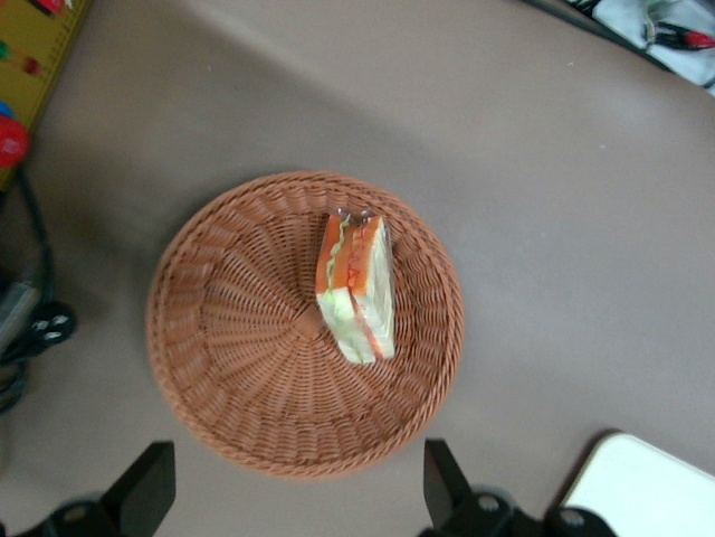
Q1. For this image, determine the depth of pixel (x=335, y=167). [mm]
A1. Depth: 440mm.

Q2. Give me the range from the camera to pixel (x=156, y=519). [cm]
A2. Around 12.5cm.

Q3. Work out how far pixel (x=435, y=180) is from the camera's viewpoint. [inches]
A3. 17.8in from the camera.

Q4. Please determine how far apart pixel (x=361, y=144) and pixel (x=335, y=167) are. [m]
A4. Roughly 0.035m.

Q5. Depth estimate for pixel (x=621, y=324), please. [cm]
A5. Pixel (x=621, y=324) sits about 49.1cm away.

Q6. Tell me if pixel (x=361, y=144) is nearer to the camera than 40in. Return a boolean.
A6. True

